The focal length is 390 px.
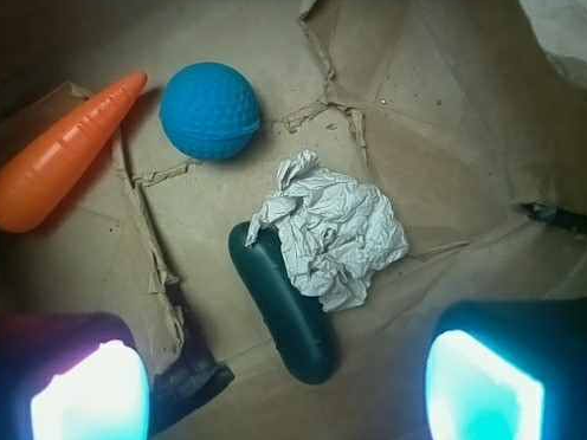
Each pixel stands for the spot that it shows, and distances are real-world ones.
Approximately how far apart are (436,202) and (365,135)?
43 mm

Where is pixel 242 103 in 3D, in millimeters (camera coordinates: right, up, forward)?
(-20, 46, 152)

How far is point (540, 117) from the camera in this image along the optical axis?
15.0 cm

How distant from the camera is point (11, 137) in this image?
0.575ft

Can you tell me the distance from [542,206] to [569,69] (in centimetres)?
8.5

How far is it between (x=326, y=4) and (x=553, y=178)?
0.116 metres

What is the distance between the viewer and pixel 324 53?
16.4cm

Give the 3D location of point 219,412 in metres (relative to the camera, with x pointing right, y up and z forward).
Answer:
(-0.032, -0.083, 0.168)

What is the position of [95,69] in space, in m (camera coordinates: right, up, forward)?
(-0.095, 0.072, 0.176)

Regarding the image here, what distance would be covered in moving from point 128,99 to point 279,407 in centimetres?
14.7

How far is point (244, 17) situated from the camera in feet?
0.574

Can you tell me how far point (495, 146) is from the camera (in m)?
0.171

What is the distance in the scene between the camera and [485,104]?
169mm

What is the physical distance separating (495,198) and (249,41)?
130mm

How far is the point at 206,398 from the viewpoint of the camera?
172 millimetres

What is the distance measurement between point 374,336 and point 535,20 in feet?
0.436

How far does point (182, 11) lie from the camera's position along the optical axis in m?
0.174

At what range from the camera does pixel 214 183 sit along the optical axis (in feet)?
0.586
